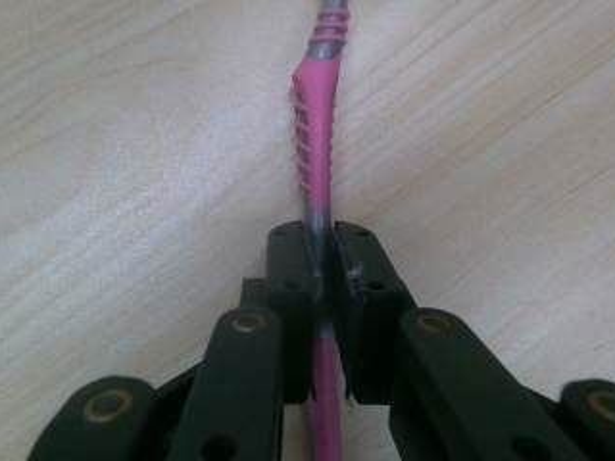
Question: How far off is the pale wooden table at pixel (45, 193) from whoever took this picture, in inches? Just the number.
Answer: 4.1

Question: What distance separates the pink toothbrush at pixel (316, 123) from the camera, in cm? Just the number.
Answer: 9.5

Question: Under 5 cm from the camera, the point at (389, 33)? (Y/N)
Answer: N

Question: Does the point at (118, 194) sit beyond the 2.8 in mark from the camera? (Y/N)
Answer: Y

